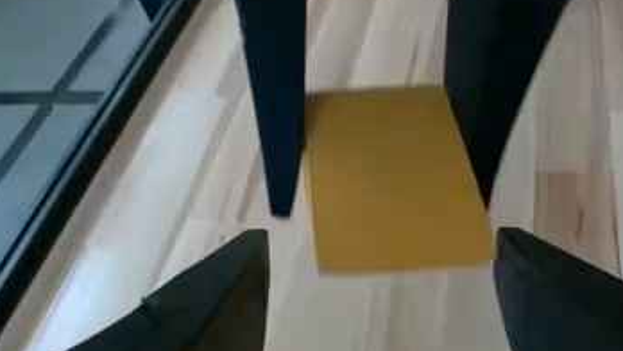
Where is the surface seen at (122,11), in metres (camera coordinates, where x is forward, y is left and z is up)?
(2.418, 0.782, 0.682)

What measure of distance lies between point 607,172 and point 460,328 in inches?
5.02

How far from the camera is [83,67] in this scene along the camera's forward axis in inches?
87.37

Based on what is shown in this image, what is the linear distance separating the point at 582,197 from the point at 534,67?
9.88 inches

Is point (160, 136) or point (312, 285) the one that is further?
point (160, 136)

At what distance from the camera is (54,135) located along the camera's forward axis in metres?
1.99

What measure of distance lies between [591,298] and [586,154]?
11.54 inches

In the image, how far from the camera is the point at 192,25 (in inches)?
21.44

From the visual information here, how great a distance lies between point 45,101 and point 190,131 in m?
1.93

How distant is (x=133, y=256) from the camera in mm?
384

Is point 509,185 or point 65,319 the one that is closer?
point 509,185

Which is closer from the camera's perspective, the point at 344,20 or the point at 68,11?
the point at 344,20

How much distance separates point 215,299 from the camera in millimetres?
76

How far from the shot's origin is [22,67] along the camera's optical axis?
92.23 inches

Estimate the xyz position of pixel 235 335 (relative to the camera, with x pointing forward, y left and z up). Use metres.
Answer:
(0.083, 0.011, -0.022)

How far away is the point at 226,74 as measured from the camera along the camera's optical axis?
0.48 m

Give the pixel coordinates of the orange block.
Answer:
[396, 179]

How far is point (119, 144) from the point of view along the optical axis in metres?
0.46
